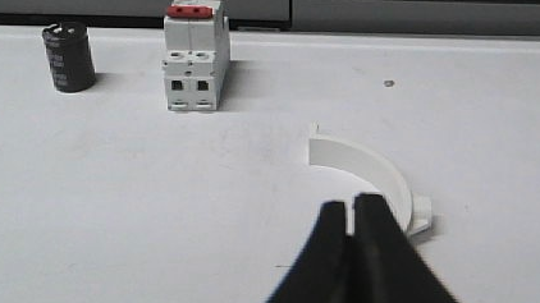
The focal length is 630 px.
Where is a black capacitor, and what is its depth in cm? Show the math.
Pixel: (72, 70)
Endpoints: (62, 22), (75, 91)
Apparent size = sqrt((75 - 62)^2 + (91 - 22)^2) = 70 px
True size ≈ 5.2 cm
Distance = focal length * true size / apparent size = 630 * 5.2 / 70 = 46.8 cm
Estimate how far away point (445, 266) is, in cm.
34.2
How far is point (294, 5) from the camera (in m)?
0.58
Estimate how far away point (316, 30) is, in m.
0.59
